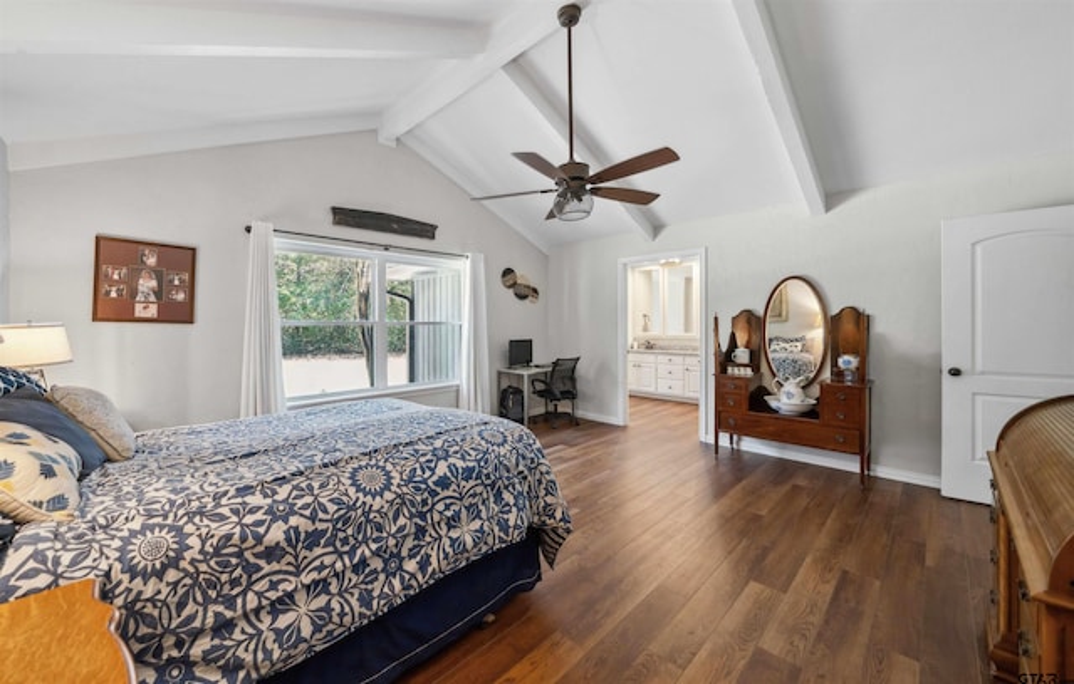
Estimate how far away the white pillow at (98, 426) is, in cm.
162.3
